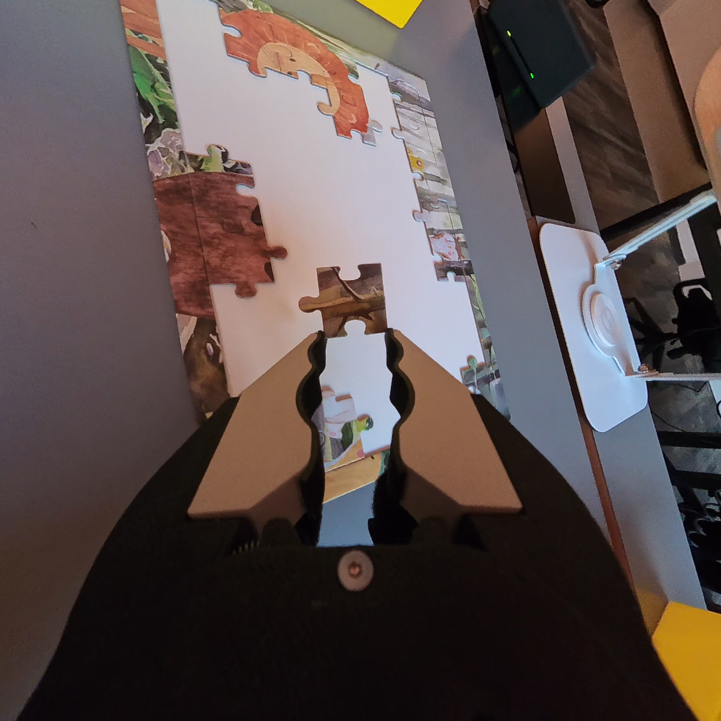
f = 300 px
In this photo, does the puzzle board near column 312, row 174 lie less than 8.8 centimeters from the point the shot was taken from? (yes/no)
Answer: No
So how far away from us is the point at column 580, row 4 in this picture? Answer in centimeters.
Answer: 303.3 centimeters
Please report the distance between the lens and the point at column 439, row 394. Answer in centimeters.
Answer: 9.5 centimeters
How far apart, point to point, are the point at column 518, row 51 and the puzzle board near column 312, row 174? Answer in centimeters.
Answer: 36.4 centimeters
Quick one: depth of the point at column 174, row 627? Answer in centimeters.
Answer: 4.4 centimeters
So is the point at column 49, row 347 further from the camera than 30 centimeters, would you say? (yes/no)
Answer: No
